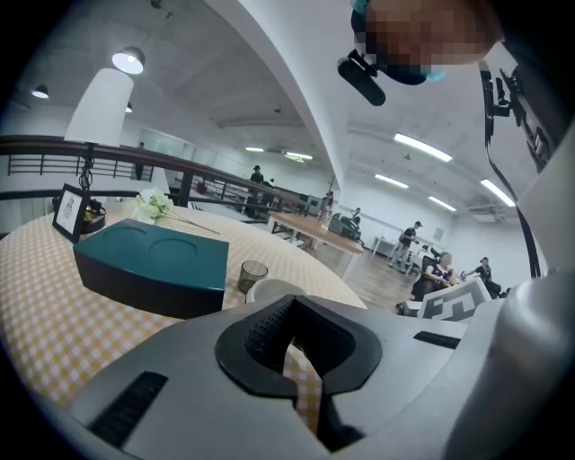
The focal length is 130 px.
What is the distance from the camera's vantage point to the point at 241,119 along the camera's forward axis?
3.724 metres

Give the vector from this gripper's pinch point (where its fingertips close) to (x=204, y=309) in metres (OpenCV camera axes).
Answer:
(-0.119, 0.051, 0.033)

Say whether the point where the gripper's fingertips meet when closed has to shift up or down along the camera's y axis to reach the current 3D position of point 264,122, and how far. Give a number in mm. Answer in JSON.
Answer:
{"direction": "up", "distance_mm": 3404}

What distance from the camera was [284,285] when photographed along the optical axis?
0.664 feet

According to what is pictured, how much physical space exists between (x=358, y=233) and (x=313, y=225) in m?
0.537

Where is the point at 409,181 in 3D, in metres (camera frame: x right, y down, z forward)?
(4.407, -1.735, 3.969)

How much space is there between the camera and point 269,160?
5658mm

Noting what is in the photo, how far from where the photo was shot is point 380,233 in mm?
5012

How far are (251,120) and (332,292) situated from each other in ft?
17.070

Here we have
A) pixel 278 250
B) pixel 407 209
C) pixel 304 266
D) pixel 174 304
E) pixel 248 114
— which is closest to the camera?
pixel 174 304

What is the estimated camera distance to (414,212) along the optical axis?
14.440 feet

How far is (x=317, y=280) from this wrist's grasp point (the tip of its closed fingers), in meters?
0.302

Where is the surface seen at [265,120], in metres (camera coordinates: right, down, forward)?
(-0.782, -3.351, 3.545)

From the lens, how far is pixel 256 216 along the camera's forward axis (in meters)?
3.908

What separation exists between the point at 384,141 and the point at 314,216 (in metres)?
2.747

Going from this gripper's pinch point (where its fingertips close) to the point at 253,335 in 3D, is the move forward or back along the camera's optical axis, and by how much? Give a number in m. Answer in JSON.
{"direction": "back", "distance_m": 0.049}

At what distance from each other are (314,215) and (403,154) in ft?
10.569

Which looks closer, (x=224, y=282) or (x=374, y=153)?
(x=224, y=282)

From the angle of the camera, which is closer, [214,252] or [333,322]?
[333,322]

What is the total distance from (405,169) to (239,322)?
18.397 ft

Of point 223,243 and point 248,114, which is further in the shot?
point 248,114

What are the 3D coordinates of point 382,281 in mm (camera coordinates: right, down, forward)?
(2131, 1241, 2703)

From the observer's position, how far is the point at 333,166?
324.1 cm

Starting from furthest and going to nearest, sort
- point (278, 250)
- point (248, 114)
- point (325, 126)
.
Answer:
1. point (248, 114)
2. point (325, 126)
3. point (278, 250)

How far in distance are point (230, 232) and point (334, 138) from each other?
3.079 m

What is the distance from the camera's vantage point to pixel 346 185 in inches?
211.69

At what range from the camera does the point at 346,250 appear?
1118 mm
